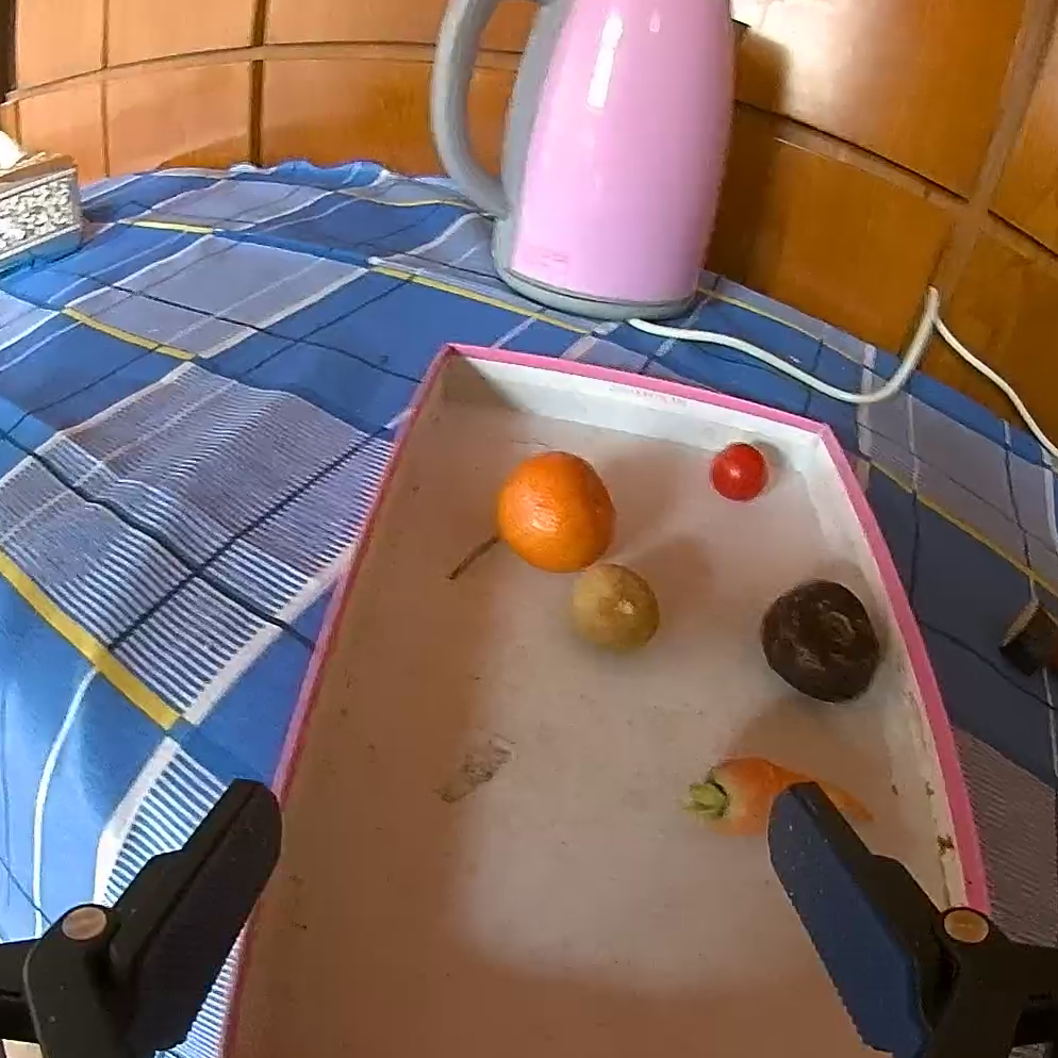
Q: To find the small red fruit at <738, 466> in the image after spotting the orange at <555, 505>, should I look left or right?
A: right
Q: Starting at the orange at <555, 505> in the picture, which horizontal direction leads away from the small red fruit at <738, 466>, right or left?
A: left
